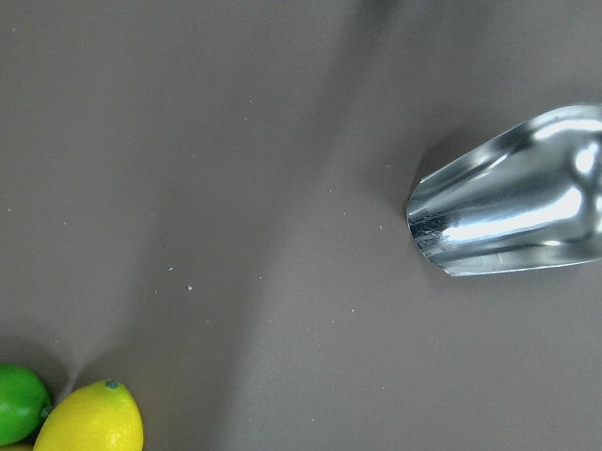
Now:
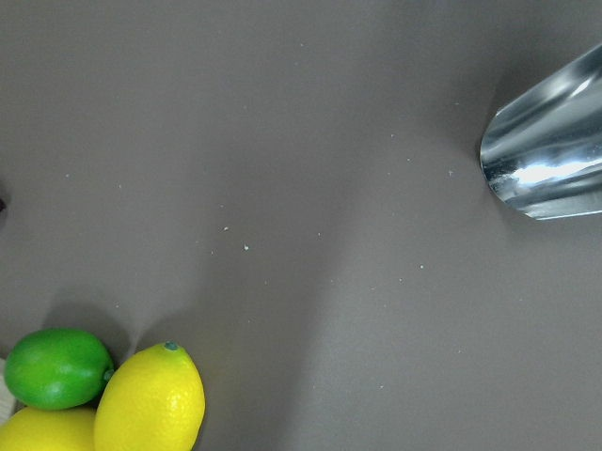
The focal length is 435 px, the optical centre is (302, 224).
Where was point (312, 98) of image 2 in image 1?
[258, 151]
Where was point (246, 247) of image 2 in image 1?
[190, 287]
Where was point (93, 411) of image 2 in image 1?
[29, 447]
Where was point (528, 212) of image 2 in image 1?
[445, 268]
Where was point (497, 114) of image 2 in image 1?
[421, 181]
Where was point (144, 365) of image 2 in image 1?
[83, 404]
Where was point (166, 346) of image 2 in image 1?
[107, 384]
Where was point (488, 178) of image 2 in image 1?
[413, 234]
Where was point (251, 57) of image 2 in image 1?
[201, 109]
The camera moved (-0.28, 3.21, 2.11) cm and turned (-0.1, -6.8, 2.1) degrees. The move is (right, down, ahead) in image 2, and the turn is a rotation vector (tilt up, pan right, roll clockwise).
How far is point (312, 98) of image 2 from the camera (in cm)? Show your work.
Same point in image 1: (258, 151)
Lens distortion: small
Corrected for the turn = (258, 151) rotated by (0.1, 6.8, -2.1) degrees = (307, 151)
Disparity in y = 151 - 98 = 53 px
Pixels from centre = 151 - 224 = -73 px
Depth = (focal length * move down - pixels from centre * move ahead) / disparity = (435 * 3.21 - (-73) * 2.11) / 53 = (1396.35 - (-154.03)) / 53 = 1550.38 / 53 = 29.3 cm
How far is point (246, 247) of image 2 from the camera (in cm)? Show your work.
Same point in image 1: (190, 287)
Lens distortion: small
Corrected for the turn = (190, 287) rotated by (0.1, 6.8, -2.1) degrees = (246, 288)
Disparity in y = 288 - 247 = 41 px
Pixels from centre = 288 - 224 = 64 px
Depth = (focal length * move down - pixels from centre * move ahead) / disparity = (435 * 3.21 - 64 * 2.11) / 41 = (1396.35 - 135.04) / 41 = 1261.31 / 41 = 30.8 cm
